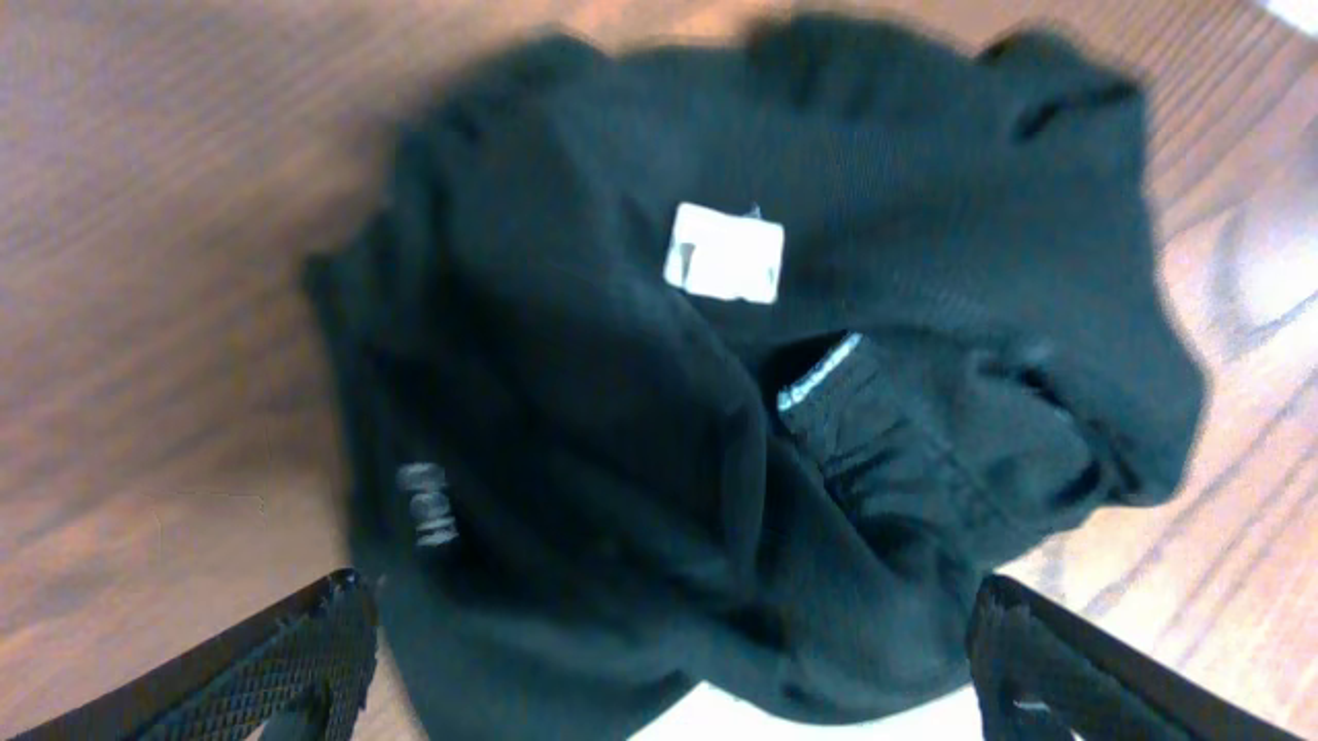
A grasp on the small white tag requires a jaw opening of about 31 millimeters.
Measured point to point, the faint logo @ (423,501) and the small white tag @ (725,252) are 101 millimeters apart.
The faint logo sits 156 millimeters from the camera.
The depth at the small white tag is 184 millimeters.
